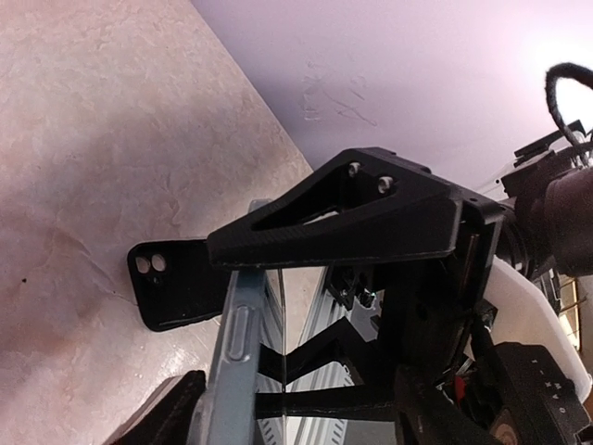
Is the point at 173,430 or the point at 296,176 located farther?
the point at 296,176

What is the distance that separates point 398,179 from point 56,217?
24.0 cm

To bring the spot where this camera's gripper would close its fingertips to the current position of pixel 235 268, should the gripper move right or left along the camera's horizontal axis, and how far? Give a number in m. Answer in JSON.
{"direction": "left", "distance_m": 0.020}

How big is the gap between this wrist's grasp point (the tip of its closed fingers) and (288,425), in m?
0.263

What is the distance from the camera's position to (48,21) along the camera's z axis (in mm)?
240

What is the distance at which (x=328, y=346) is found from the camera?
0.170 m

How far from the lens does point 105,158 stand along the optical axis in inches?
10.39

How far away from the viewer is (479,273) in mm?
114

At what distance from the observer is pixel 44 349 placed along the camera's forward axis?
159 mm

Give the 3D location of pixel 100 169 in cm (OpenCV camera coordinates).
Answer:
(-17.7, -4.9, 25.6)

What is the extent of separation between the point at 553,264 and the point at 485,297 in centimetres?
7.2

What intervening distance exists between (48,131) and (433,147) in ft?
2.205

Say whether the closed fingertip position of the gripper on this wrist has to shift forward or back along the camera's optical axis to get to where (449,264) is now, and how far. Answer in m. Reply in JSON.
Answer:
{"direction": "forward", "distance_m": 0.028}

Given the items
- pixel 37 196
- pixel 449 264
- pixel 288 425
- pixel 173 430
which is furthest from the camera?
pixel 288 425

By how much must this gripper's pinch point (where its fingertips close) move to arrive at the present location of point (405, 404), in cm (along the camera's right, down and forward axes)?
(3.1, 0.3, -1.1)

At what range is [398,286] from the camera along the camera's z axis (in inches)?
5.75

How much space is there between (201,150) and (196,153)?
1.2cm

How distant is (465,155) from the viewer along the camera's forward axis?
63.9cm

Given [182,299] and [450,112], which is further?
[450,112]

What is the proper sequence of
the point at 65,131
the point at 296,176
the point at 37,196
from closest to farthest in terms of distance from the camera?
the point at 37,196
the point at 65,131
the point at 296,176

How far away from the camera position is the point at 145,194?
0.951ft

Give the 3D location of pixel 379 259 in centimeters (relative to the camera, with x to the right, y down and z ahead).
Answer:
(2.5, 1.1, 9.9)

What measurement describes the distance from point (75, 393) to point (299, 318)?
0.953 feet

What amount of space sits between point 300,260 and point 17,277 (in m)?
0.201

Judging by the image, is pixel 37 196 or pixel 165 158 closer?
pixel 37 196

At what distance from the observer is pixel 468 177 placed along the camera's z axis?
2.168ft

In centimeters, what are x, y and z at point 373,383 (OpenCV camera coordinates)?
(3.7, 7.7, 14.3)
